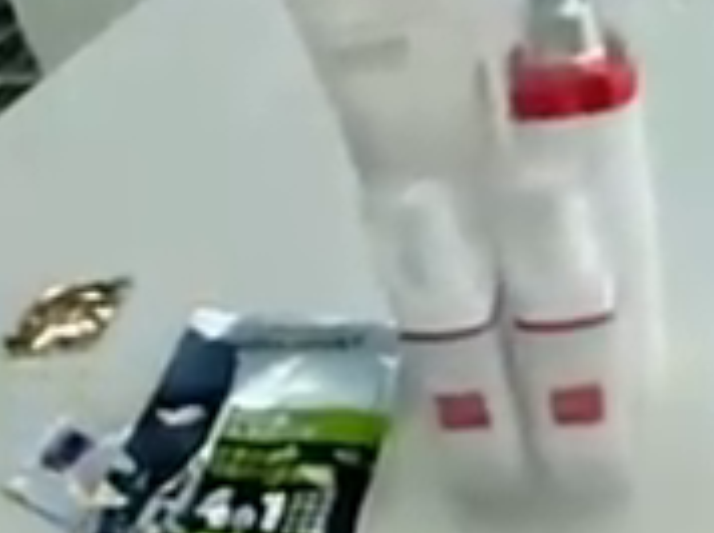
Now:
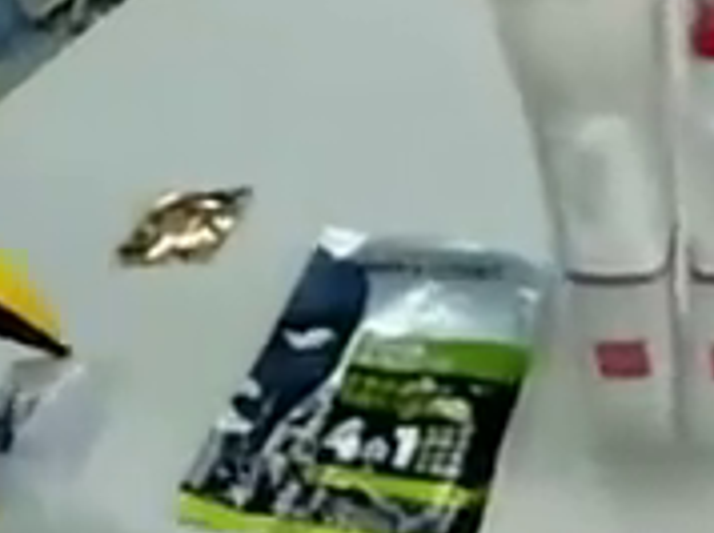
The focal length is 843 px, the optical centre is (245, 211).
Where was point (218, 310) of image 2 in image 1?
[97, 393]
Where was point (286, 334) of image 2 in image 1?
[159, 412]
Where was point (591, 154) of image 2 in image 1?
[412, 218]
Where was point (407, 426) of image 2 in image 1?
[273, 493]
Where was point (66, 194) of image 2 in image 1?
out of view
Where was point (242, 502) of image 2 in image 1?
out of view
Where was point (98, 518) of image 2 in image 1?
out of view
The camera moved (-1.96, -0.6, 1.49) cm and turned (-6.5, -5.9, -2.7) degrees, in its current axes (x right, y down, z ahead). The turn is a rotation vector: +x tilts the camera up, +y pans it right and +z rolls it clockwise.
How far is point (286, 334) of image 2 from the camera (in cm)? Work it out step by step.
In image 1: (159, 412)
Lens distortion: small
Corrected for the turn = (159, 412) rotated by (6.5, 5.9, 2.7) degrees = (240, 310)
Parallax in x = 240 − 286 = -46 px
Pixels from centre = 240 − 245 = -5 px
Depth = (focal length × move right − pixels from centre × move ahead) ÷ parallax = (843 × (-1.96) − (-5) × 1.49) ÷ (-46) = (-1652.28 − (-7.45)) ÷ (-46) = -1644.83 ÷ (-46) = 35.8 cm
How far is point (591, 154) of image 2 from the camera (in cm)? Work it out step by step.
In image 1: (412, 218)
Lens distortion: too large to triangulate
Depth by eye ≈ 18.9 cm
